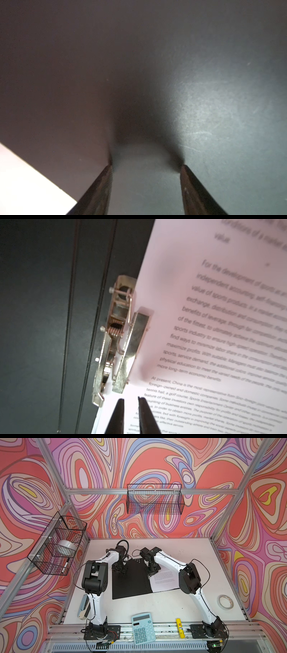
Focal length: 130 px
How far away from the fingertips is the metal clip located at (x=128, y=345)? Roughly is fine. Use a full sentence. The metal clip located at (x=128, y=345) sits 0.04 m from the gripper's fingertips.
